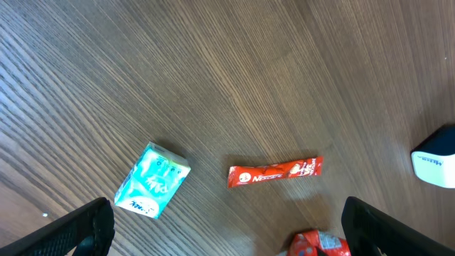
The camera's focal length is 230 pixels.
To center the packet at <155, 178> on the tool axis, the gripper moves 3 inches left and 3 inches down.
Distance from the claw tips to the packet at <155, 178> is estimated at 7 inches.
